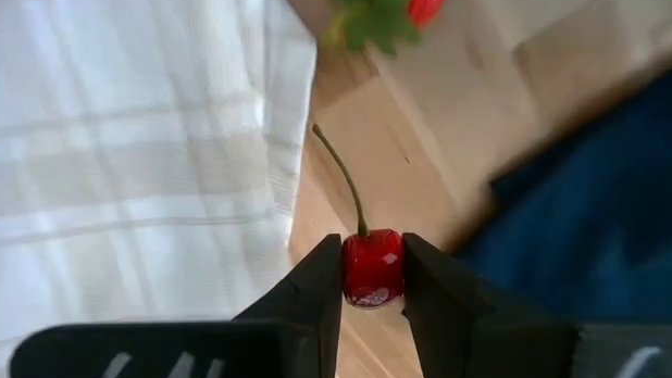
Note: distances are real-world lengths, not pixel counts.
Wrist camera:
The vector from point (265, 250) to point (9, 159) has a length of 4 inches.
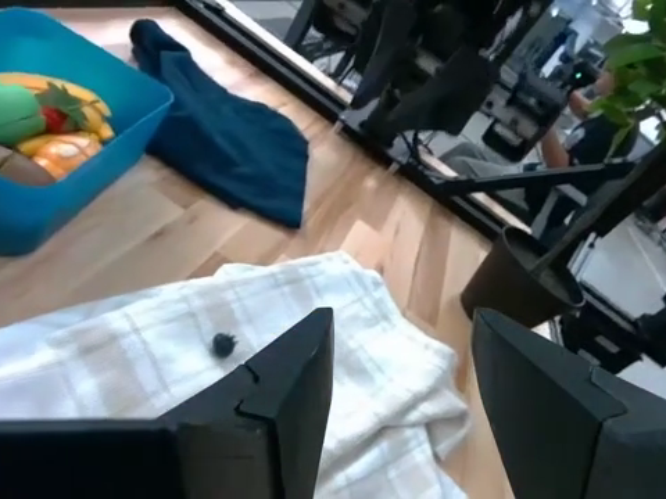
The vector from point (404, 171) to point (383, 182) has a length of 3 inches.
